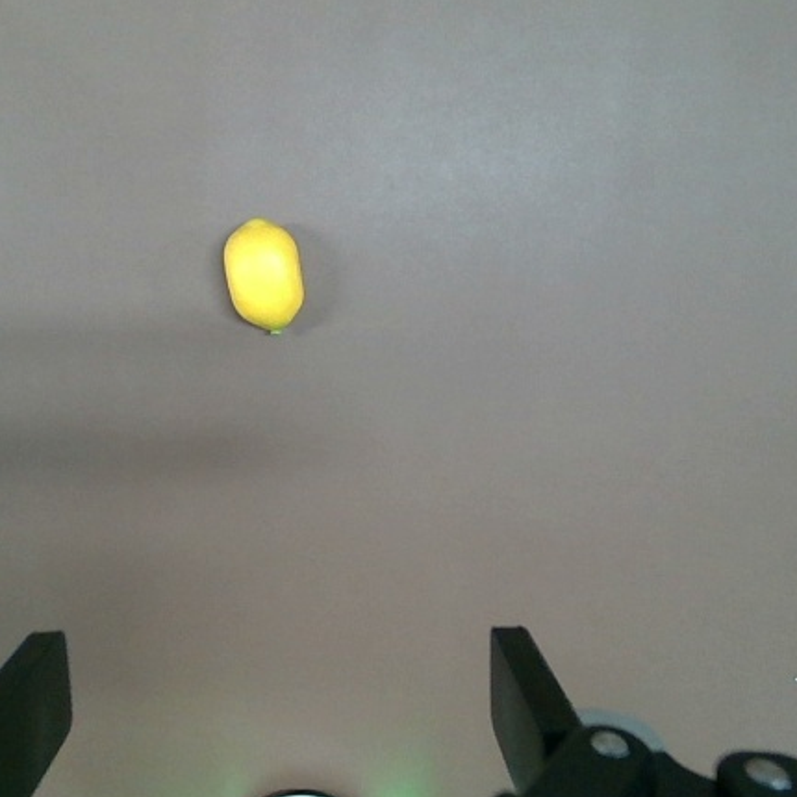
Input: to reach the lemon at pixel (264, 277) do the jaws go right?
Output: No.
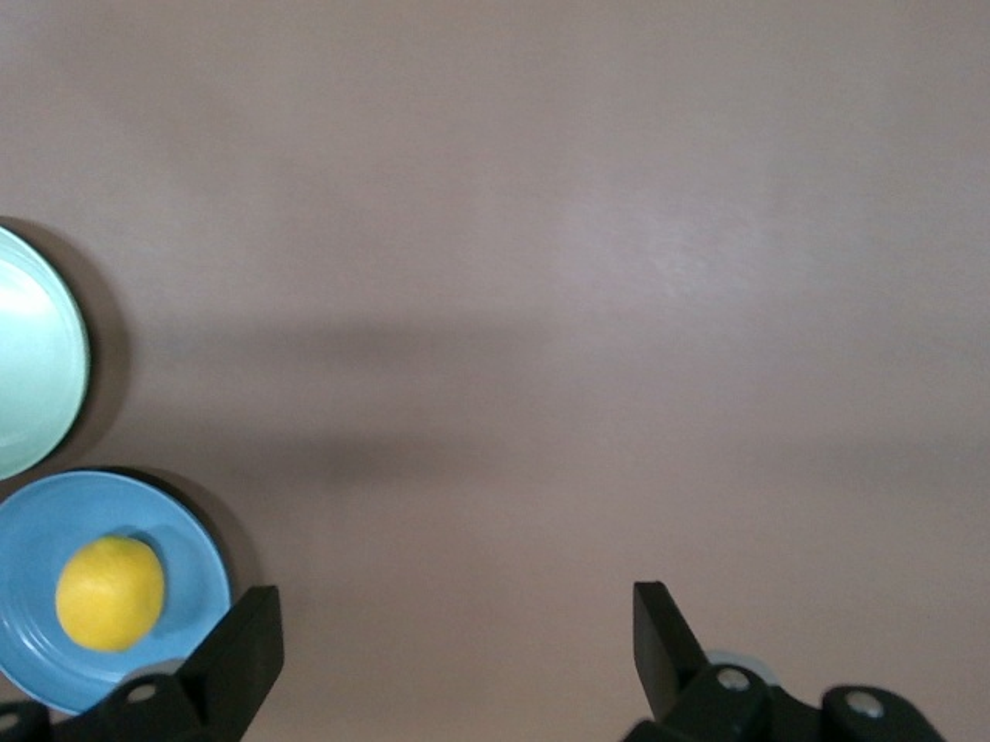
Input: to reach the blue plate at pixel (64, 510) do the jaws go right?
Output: No.
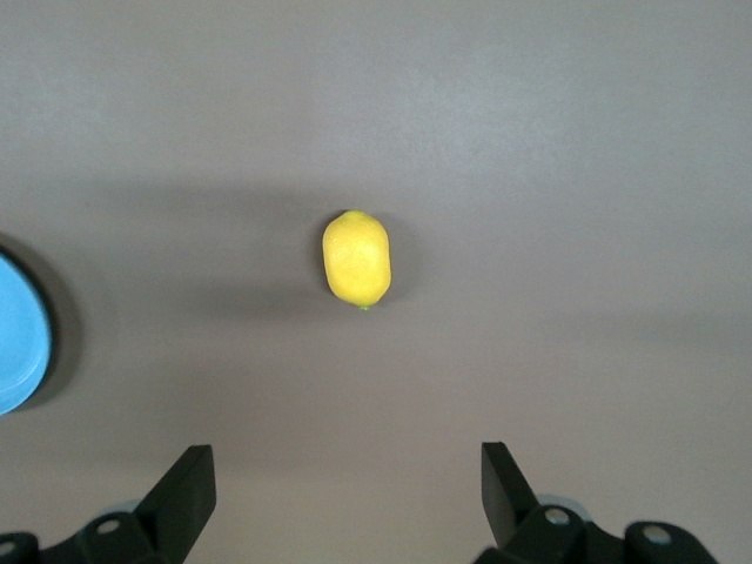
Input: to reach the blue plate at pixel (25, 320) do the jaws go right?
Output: No.
